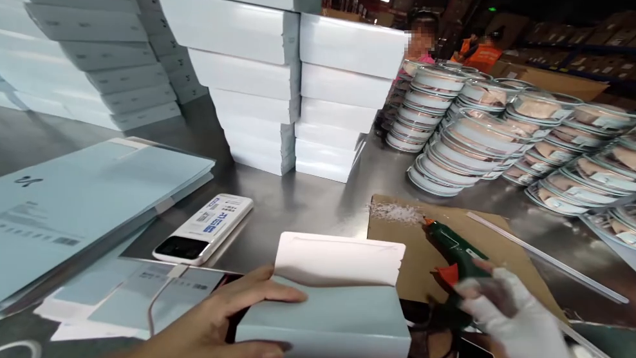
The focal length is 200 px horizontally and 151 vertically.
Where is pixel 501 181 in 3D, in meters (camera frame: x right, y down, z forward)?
(0.614, 0.014, 0.590)

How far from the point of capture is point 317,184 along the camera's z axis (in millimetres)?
548

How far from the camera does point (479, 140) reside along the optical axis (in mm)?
349

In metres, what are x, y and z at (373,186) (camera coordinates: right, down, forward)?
(0.197, 0.037, 0.702)

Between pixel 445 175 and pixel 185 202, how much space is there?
1.887ft

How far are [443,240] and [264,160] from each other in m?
0.436

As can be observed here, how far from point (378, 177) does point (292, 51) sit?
1.833 feet

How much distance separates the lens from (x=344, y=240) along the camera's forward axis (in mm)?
231

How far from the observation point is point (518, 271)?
34.2 cm

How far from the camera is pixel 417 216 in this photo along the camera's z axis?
433 mm

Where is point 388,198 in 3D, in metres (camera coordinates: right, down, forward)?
(0.171, 0.062, 0.480)

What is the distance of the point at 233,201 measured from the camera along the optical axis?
0.429 metres

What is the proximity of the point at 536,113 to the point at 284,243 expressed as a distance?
594mm

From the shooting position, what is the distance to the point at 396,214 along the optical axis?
436 millimetres

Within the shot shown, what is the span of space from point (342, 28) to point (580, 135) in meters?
0.646

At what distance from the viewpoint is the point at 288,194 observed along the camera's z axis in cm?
57.6

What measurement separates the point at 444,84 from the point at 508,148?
292mm

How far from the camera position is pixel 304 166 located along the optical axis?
2.226ft
